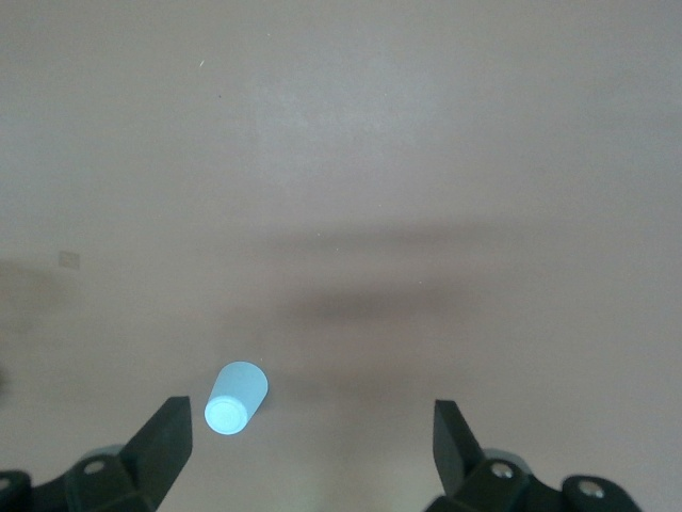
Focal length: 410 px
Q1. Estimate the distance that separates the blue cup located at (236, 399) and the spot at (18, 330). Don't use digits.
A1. thirty-six centimetres

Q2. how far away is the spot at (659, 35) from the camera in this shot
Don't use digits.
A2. fifty centimetres

